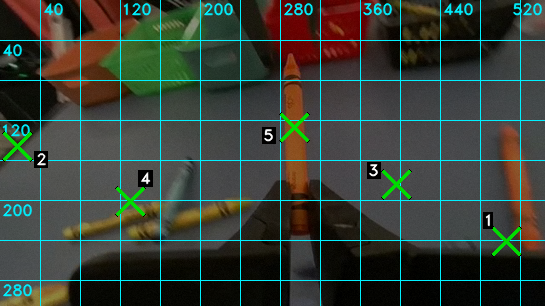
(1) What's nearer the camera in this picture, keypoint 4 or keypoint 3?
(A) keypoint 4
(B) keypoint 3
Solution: B
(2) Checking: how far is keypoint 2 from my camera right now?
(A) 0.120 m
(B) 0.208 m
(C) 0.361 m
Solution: C
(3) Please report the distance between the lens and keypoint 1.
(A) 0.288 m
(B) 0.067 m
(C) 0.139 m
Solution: C
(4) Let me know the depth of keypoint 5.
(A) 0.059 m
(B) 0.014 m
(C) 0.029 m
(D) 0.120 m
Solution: D
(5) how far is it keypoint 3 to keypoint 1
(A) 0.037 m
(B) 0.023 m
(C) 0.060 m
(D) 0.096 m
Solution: C
